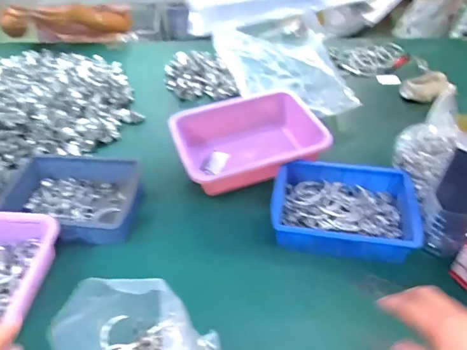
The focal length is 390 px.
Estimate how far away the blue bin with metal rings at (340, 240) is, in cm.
72.7
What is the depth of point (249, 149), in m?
0.779
